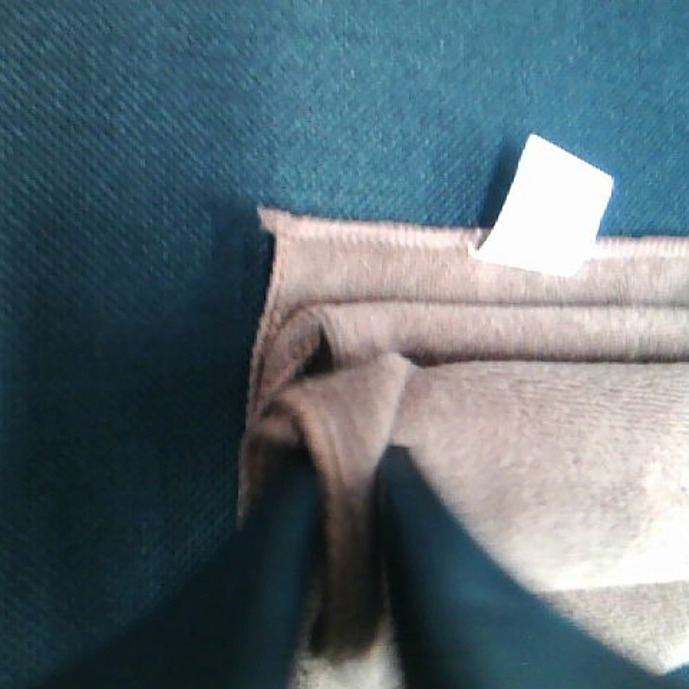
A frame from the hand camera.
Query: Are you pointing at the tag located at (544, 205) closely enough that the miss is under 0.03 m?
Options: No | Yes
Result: No
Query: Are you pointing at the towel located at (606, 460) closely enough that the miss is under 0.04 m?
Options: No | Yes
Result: No
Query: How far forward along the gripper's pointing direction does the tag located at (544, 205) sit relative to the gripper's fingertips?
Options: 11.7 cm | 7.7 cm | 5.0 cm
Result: 7.7 cm
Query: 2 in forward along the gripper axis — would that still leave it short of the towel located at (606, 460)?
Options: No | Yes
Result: No
